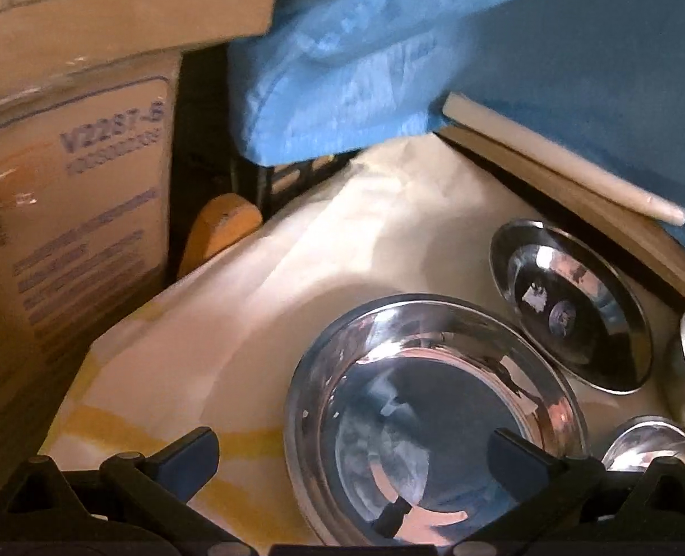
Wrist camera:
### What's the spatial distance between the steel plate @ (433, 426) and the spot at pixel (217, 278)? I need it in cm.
about 13.1 centimetres

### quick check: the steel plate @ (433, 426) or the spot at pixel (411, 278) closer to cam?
the steel plate @ (433, 426)

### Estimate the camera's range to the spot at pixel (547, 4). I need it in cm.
about 21.3 centimetres

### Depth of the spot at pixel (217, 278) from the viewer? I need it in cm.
about 19.9 centimetres

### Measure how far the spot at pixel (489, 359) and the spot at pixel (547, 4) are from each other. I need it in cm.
about 24.0 centimetres

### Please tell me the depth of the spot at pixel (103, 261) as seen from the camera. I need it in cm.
about 17.6 centimetres

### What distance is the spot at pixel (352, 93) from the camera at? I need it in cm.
about 23.2 centimetres

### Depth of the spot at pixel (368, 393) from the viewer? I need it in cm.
about 20.4 centimetres

